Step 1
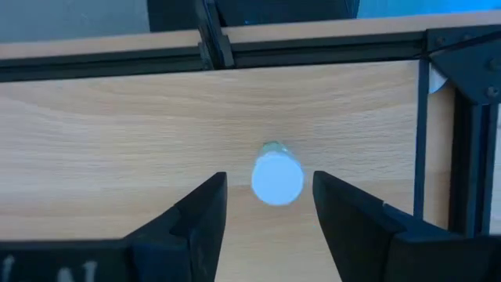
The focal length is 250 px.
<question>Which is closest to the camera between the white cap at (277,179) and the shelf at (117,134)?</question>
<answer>The white cap</answer>
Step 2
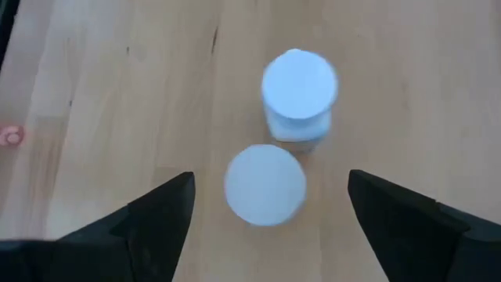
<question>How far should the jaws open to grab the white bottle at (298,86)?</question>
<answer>4 cm</answer>
